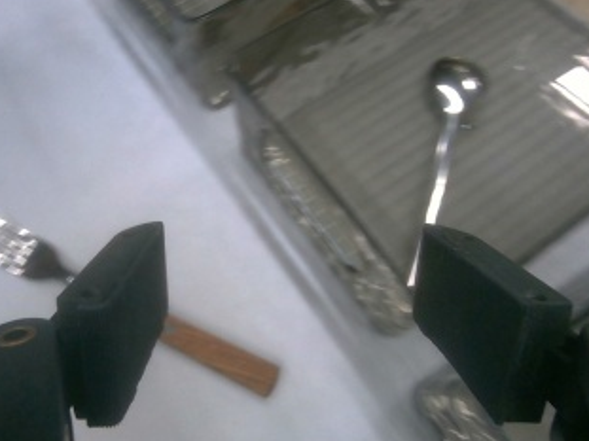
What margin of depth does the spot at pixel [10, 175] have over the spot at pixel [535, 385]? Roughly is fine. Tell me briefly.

Around 7 inches, I think.

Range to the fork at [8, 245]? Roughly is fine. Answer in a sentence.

I'd estimate 9 inches.

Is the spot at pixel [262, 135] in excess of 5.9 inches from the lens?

yep

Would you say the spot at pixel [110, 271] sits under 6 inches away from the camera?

yep

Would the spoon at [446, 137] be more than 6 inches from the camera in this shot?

yep

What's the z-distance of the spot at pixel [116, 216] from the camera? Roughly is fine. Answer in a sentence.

Its depth is about 10 inches.

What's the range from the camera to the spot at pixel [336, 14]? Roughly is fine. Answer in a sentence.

I'd say 11 inches.

